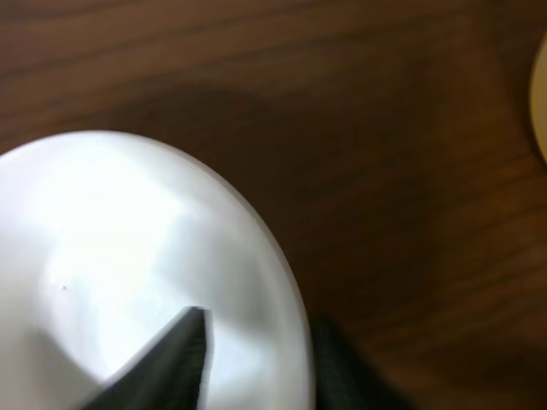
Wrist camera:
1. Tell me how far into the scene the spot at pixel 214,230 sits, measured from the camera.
Roughly 11.5 cm
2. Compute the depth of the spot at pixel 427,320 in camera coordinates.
Roughly 12.3 cm
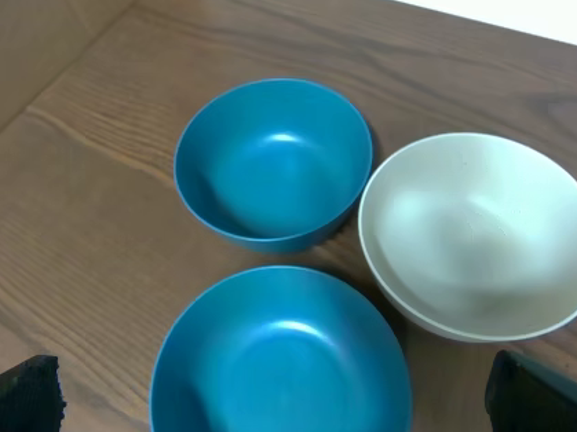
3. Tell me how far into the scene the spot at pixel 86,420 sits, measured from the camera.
Roughly 34.4 cm
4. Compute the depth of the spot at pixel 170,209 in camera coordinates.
Roughly 43.5 cm
